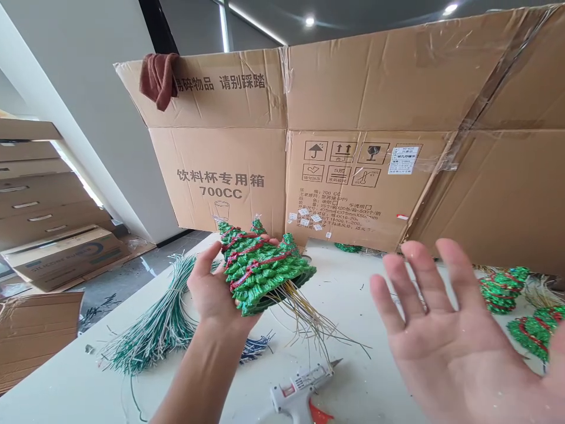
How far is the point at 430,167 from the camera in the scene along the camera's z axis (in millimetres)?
420

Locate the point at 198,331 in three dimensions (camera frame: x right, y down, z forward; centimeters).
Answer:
(-9.3, 17.6, 21.2)

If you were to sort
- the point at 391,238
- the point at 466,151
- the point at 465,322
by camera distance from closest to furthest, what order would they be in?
the point at 465,322 → the point at 466,151 → the point at 391,238

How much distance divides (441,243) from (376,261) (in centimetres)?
54.2

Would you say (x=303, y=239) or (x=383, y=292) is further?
(x=303, y=239)

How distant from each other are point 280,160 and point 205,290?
47.3cm

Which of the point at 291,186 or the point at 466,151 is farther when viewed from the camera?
the point at 291,186

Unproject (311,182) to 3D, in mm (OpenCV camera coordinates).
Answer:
(89, -115, 554)

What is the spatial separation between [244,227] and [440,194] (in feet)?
2.05

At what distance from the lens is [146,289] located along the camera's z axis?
52.3 centimetres

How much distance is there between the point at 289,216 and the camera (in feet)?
2.13

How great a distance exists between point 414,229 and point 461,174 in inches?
8.60

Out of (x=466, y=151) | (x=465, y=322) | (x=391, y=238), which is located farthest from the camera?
(x=391, y=238)

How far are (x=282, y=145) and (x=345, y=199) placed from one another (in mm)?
272

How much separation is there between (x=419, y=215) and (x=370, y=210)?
0.423 feet

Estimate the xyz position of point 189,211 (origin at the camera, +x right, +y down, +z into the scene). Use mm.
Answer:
(-374, -5, 773)

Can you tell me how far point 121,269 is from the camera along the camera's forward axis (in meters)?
1.60

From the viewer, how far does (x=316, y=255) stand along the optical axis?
2.153 ft

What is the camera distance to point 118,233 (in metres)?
1.85

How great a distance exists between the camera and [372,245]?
59.7 centimetres

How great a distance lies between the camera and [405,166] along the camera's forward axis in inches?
17.22

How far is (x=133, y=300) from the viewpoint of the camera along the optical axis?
49.2 centimetres
